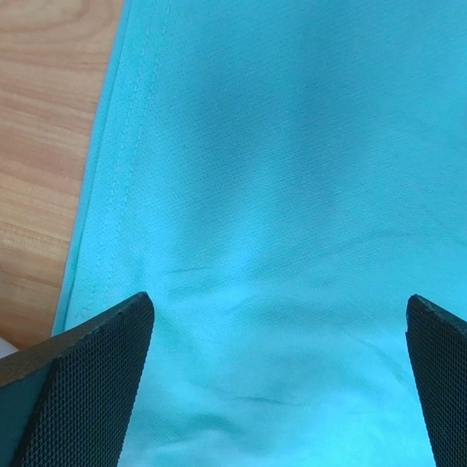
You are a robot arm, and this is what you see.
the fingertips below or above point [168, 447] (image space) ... Above.
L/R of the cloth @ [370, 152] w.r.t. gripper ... Right.
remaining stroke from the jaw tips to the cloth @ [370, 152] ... 0.076 meters.
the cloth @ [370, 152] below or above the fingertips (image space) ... Above.
